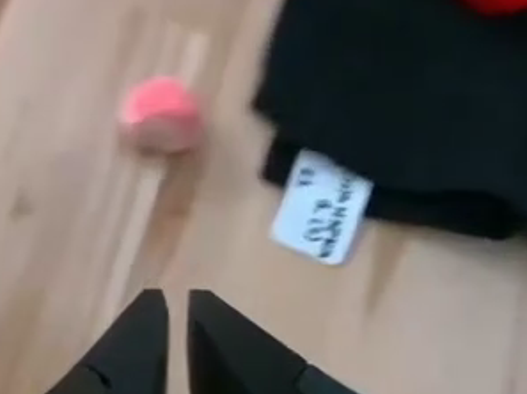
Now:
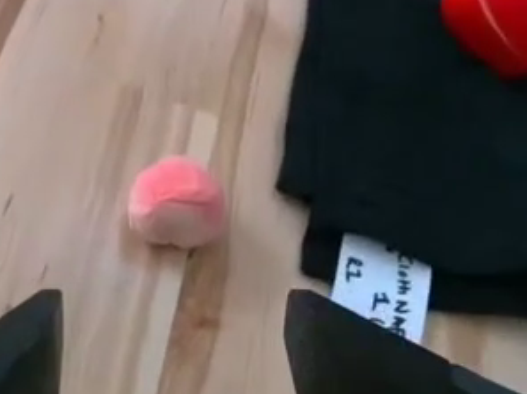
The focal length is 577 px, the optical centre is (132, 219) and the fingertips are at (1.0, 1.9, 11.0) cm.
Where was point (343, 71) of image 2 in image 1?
out of view
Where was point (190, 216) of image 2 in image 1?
[171, 127]
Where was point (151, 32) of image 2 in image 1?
out of view
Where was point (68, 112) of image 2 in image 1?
[79, 27]
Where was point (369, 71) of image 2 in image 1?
[351, 2]
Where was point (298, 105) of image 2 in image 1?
[281, 30]
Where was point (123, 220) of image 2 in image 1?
[118, 126]
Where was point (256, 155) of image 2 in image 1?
[239, 75]
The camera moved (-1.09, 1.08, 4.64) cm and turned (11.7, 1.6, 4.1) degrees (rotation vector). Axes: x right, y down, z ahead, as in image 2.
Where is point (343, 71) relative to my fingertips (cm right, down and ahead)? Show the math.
Match in image 1: out of view, so can't triangulate
Depth by eye ≈ 24.3 cm
Right of the camera = (x - centre x) × depth / focal length = (343 - 132) × 24.3 / 577 = 8.9 cm
Down from the camera = (y - centre y) × depth / focal length = (71 - 219) × 24.3 / 577 = -6.2 cm
Offset = (right, down, depth) - fingertips = (8.9, -6.2, 24.3) - (1.0, 1.9, 11.0) = (7.9, -8.1, 13.3) cm
If I closed now, would that point be between the fingertips? no
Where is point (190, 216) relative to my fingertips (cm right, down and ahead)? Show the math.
Match in image 1: (171, 127)
Lens distortion: small
Without the rotation = (171, 127) rotated by (-11.7, -1.6, -4.1) degrees = (152, 244)
Parallax in x = 152 - 190 = -38 px
Pixels from centre = 152 - 132 = 20 px
Depth = (focal length × move right - pixels from centre × move ahead) / parallax = (577 × (-1.09) - 20 × 4.64) / (-38) = (-628.93 - 92.8) / (-38) = -721.73 / (-38) = 19.0 cm
Right of the camera = (x - centre x) × depth / focal length = (190 - 132) × 19.0 / 577 = 1.9 cm
Down from the camera = (y - centre y) × depth / focal length = (216 - 219) × 19.0 / 577 = -0.1 cm
Offset = (right, down, depth) - fingertips = (1.9, -0.1, 19.0) - (1.0, 1.9, 11.0) = (0.9, -2.0, 8.0) cm
If I closed now, would that point be between the fingertips? no
